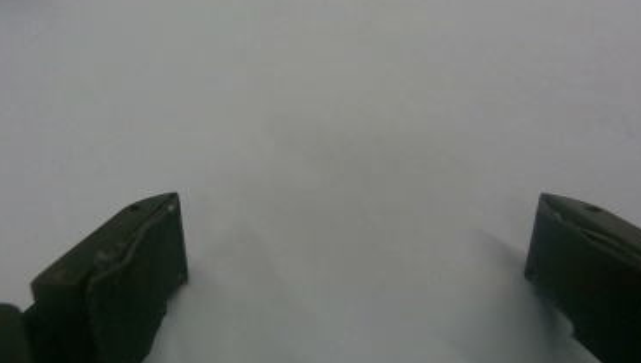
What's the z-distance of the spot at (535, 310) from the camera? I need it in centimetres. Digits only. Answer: 9.4
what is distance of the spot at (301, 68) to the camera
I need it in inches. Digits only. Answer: 6.0
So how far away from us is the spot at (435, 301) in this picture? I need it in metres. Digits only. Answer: 0.095
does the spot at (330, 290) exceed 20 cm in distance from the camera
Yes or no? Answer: No.
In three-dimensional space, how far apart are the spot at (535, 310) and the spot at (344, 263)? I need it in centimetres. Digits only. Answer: 4.9
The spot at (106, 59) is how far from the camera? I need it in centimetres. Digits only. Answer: 15.7
